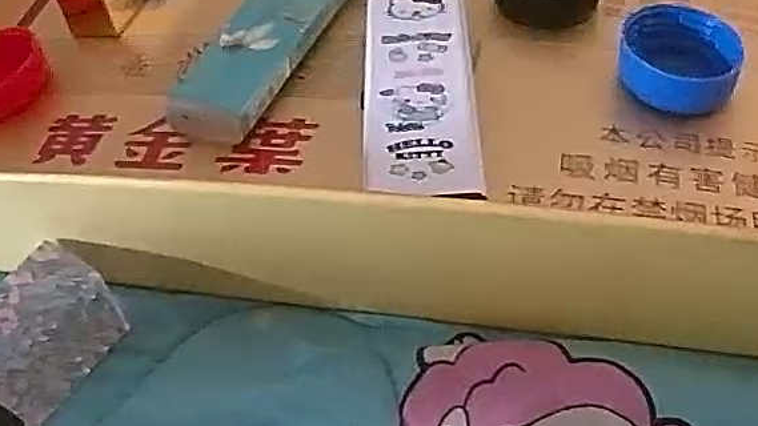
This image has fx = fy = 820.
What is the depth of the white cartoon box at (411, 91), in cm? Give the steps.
Real size: about 2.5 cm
Opposite edges: (362, 92), (473, 90)
Size in the image = sqrt((473 - 362)^2 + (92 - 90)^2) = 111 px
Distance = focal length * real size / size in the image = 820 * 2.5 / 111 = 18.5 cm
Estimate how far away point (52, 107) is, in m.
0.209
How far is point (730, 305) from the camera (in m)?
0.135
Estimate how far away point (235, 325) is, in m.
0.160
